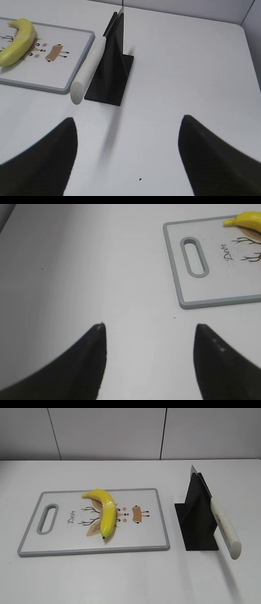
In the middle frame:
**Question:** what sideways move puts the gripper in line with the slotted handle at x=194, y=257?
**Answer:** Right 9.2 centimetres.

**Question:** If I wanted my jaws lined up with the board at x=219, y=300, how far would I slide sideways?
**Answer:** Right 12.1 centimetres.

